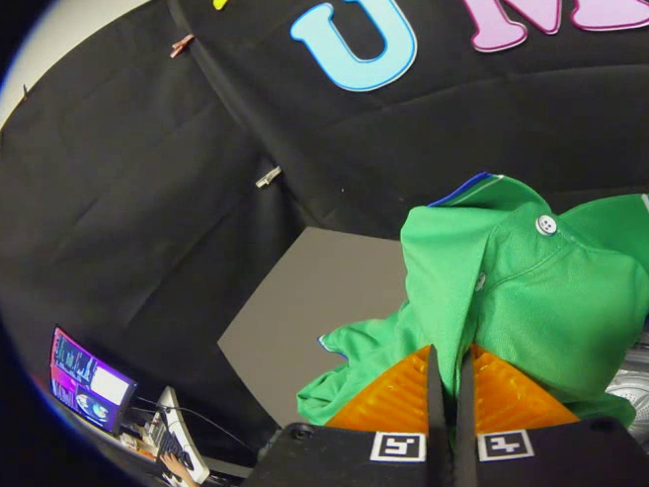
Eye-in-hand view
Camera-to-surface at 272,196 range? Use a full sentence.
The distance between the lens and the surface at 272,196 is 1212 mm.
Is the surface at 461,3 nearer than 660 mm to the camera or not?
Yes.
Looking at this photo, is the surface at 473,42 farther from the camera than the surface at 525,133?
No.
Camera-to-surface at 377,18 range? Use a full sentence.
The distance from the camera to the surface at 377,18 is 492 mm.
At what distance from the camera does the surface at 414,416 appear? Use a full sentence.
The estimated depth of the surface at 414,416 from the camera is 89 mm.
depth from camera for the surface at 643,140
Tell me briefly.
The depth of the surface at 643,140 is 348 mm.
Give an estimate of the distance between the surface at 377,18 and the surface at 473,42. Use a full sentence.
The distance of the surface at 377,18 from the surface at 473,42 is about 213 mm.
